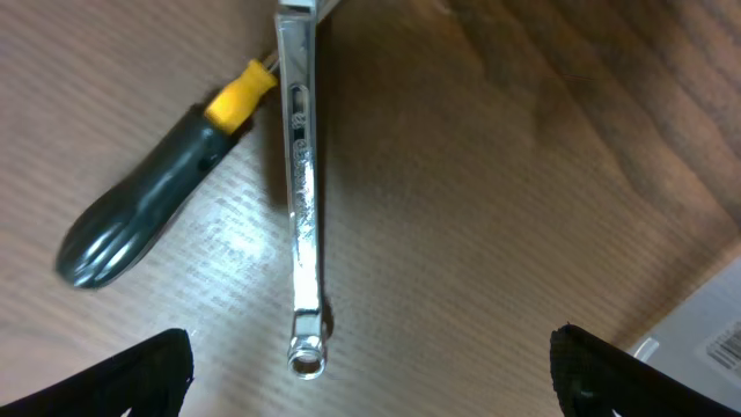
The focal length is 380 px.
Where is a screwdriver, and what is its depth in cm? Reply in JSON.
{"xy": [117, 229], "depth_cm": 12.6}
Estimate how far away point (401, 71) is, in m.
0.134
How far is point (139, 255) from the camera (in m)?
0.134
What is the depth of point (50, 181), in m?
0.138
